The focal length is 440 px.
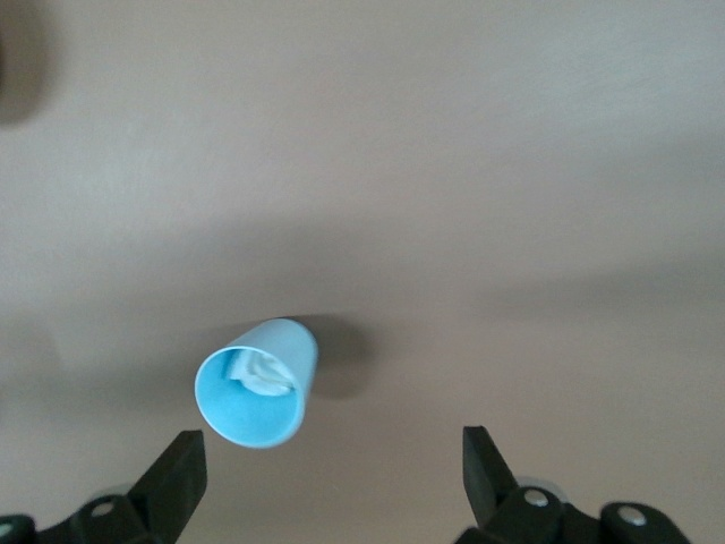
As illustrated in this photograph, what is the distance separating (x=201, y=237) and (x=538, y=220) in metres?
0.26

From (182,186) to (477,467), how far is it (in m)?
0.31

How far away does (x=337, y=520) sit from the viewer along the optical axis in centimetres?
41.0

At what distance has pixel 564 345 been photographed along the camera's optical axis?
0.34 m

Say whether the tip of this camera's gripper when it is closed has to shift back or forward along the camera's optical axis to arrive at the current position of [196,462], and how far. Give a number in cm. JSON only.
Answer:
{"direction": "back", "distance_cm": 2.3}

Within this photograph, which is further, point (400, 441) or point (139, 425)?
point (139, 425)

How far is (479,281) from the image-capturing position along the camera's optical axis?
0.33 metres

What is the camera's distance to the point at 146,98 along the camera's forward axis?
330mm

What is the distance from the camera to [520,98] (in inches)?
11.72

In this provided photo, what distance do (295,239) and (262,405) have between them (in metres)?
0.13

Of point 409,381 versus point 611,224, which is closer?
point 611,224

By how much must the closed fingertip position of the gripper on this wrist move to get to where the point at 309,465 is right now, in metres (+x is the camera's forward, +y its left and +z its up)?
(0.234, 0.040, -0.114)

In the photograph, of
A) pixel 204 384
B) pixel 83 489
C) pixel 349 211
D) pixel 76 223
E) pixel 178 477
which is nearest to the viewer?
pixel 178 477

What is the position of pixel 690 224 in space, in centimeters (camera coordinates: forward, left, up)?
(30.4, -22.7, 3.4)

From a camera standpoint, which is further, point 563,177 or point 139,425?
point 139,425

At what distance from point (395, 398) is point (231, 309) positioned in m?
0.16

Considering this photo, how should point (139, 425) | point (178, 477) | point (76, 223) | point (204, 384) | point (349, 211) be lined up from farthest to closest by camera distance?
point (139, 425), point (76, 223), point (349, 211), point (204, 384), point (178, 477)

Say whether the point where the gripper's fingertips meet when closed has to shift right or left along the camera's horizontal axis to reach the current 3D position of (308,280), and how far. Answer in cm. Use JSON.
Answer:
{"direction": "left", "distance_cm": 3.4}

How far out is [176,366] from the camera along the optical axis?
0.39m

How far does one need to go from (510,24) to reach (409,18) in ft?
0.22

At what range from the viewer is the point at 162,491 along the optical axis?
11.7cm

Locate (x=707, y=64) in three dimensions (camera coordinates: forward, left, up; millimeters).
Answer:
(278, -218, 134)

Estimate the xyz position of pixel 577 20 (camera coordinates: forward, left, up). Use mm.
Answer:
(281, -137, 164)

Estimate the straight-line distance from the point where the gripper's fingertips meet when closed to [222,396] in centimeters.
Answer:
18.2

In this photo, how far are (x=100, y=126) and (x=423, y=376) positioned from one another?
32.5 cm

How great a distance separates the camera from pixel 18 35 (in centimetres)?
33.0

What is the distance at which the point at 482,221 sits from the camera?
323mm
